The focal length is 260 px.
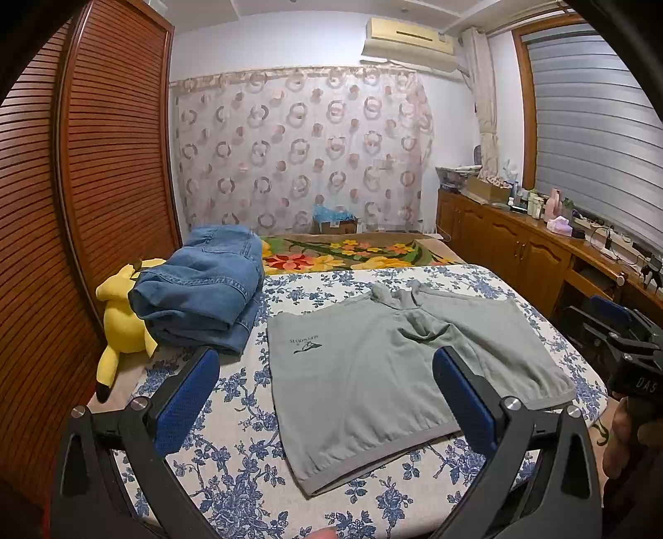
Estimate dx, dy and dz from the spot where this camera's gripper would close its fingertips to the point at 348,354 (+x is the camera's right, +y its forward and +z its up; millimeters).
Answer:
(31, 183, -59)

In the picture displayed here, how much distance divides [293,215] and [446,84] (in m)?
1.89

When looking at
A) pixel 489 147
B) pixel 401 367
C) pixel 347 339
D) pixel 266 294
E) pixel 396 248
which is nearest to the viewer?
pixel 401 367

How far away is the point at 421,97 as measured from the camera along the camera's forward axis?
169.2cm

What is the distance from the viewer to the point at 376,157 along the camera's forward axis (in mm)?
1931

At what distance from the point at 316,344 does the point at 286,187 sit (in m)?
1.87

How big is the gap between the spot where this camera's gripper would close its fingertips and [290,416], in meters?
0.15

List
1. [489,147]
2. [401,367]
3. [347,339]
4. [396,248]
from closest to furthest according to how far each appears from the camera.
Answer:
1. [401,367]
2. [347,339]
3. [396,248]
4. [489,147]

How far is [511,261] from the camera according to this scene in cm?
130.9

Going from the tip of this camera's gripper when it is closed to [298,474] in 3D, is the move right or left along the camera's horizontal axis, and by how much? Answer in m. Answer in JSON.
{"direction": "left", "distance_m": 0.021}

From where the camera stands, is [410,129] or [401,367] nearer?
[401,367]

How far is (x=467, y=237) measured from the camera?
5.807 ft

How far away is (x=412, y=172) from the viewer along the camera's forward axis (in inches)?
77.97

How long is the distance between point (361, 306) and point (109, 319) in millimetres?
618

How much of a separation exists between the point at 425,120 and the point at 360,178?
0.81 m

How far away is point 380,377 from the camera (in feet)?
0.91

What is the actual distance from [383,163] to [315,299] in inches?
74.19

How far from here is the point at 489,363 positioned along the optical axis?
26.8 centimetres

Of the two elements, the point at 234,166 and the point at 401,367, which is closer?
the point at 401,367

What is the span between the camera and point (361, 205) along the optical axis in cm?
209.5

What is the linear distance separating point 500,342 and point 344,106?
2065 millimetres

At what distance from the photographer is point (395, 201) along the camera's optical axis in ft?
6.84

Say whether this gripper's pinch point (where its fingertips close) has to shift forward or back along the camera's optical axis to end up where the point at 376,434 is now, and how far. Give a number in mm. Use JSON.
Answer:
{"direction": "forward", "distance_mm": 80}

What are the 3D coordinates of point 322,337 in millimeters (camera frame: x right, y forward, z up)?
(-3, 342, -79)

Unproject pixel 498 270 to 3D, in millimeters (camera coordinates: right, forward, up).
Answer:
(1162, 1433, 59)

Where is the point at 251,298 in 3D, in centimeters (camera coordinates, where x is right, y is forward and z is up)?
(-11.2, 38.5, -3.0)

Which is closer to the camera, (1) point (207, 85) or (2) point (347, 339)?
(2) point (347, 339)
